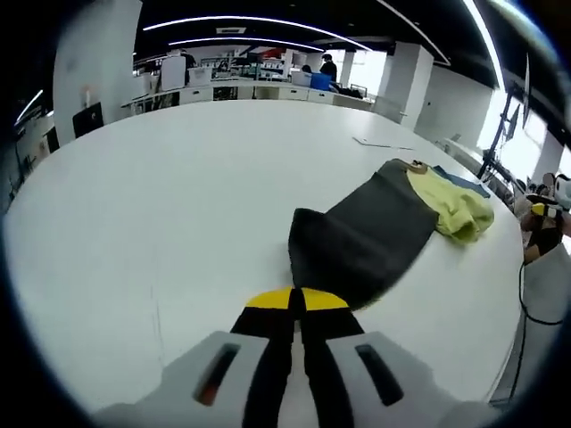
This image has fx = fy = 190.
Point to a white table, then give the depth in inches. (x=161, y=206), 8 inches
